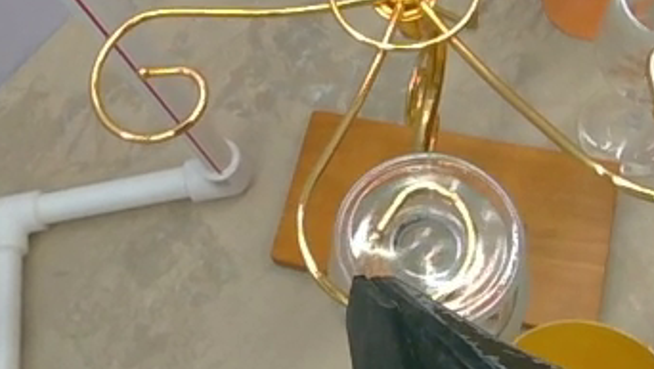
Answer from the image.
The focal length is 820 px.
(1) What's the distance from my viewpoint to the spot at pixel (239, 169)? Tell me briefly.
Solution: That's 24.2 inches.
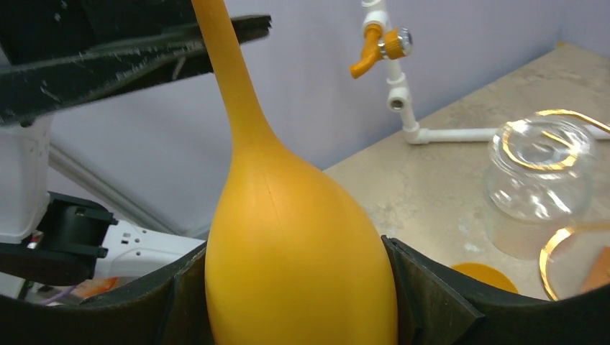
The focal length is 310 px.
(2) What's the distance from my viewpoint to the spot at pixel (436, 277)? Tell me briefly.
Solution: That's 3.3 inches.
